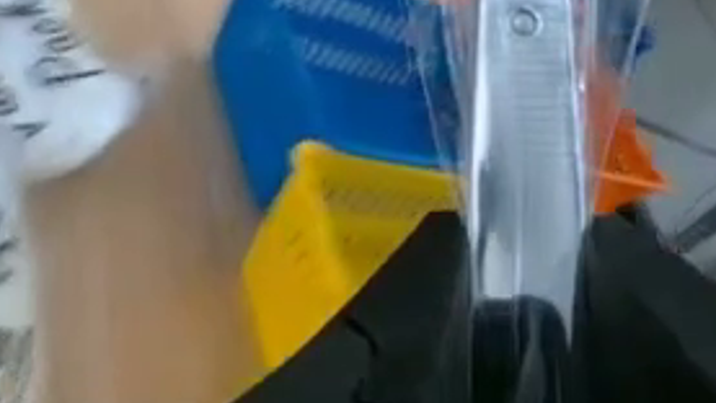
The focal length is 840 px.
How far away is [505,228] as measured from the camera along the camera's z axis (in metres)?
0.098

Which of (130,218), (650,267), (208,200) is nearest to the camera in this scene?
(650,267)

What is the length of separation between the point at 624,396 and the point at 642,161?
42.8 centimetres

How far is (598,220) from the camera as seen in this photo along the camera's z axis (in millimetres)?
99

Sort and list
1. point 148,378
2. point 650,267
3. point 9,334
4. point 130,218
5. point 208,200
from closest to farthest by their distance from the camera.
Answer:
point 650,267 < point 9,334 < point 148,378 < point 130,218 < point 208,200

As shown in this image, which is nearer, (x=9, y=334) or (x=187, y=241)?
(x=9, y=334)

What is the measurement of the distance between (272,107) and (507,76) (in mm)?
229

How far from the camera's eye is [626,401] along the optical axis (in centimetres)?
7.9

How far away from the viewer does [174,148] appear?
0.326 m

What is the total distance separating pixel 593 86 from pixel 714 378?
48 mm

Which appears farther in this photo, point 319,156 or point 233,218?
point 233,218

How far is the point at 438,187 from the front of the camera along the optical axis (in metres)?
0.324

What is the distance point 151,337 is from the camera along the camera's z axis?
27.3 cm

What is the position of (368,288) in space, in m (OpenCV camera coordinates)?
(0.001, 0.008, 0.083)

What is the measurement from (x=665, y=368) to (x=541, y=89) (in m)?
0.042

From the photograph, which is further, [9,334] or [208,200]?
[208,200]

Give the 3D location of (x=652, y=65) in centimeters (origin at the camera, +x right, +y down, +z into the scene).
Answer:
(138.4, -63.4, 376.6)

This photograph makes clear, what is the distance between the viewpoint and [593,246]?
9.3cm

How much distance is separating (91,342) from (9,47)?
92 mm

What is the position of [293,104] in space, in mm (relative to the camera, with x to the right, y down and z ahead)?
(-23, -36, 311)

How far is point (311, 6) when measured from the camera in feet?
1.241

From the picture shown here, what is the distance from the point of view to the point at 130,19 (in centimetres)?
35.1

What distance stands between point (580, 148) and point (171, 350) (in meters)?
0.202
